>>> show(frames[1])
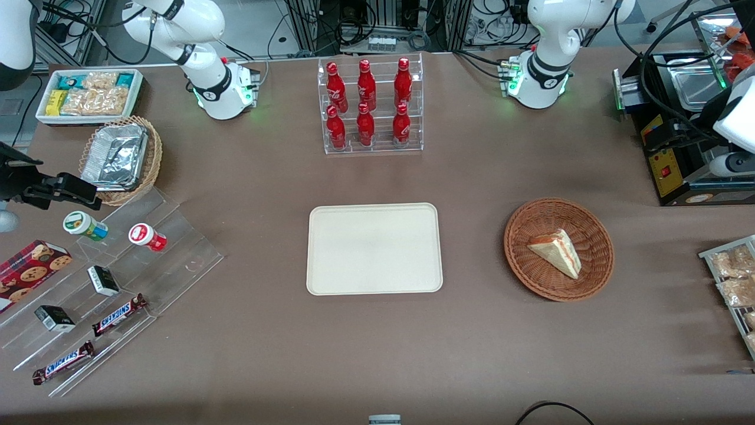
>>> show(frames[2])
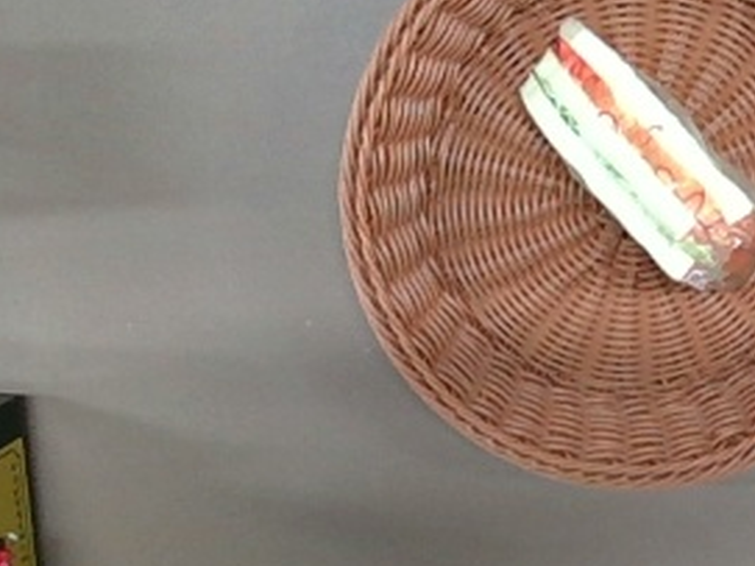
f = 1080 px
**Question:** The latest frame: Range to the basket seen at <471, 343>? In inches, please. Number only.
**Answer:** 23.3

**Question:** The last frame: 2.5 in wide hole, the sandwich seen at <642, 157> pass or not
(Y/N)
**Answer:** Y.

